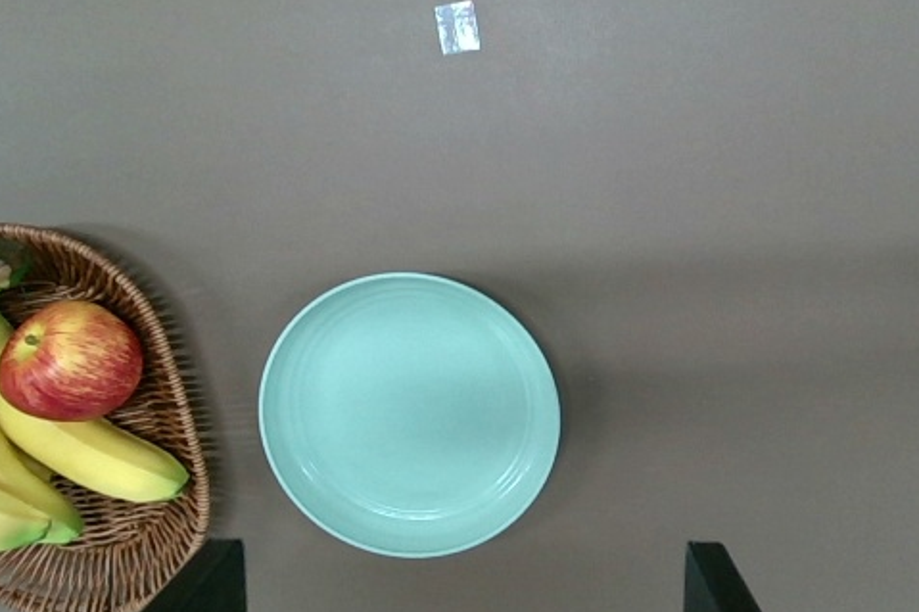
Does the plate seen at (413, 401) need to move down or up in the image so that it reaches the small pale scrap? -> Up
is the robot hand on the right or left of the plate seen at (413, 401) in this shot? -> Right
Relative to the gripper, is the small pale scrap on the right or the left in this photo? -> Left
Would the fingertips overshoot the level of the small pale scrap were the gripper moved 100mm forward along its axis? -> No
